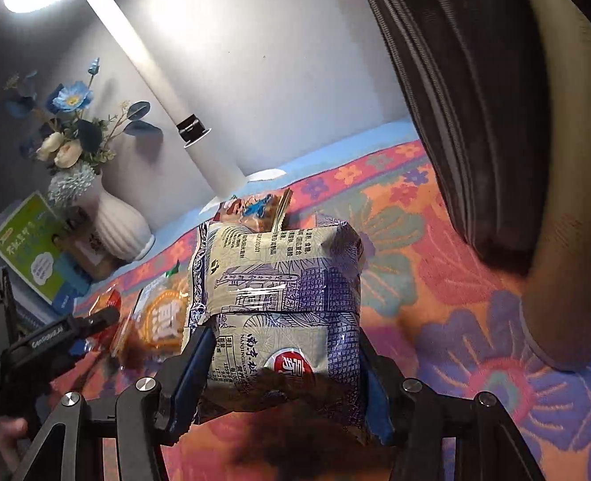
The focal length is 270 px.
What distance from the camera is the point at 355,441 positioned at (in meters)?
0.105

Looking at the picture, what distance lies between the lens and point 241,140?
391 mm

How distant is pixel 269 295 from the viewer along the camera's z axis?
89 millimetres

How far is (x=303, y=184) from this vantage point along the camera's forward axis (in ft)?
0.923

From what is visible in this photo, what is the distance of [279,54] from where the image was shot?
1.039 feet

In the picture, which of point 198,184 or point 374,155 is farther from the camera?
point 198,184

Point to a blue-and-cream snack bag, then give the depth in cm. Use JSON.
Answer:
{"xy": [278, 302], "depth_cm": 8.7}

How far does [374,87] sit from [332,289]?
369 millimetres

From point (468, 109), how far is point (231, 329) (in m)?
0.124

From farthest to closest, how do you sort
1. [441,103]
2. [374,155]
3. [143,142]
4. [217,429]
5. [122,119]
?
[143,142]
[122,119]
[374,155]
[217,429]
[441,103]

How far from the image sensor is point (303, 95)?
356 millimetres

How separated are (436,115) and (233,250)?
4.33 inches

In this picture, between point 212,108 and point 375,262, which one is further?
point 212,108

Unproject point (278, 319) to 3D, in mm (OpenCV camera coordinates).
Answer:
(-5, 25, 85)

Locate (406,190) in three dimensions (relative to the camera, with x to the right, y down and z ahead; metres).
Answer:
(0.097, -0.044, 0.221)

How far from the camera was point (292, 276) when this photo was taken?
0.091 m

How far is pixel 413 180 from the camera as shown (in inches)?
8.97

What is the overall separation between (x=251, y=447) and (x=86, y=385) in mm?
248
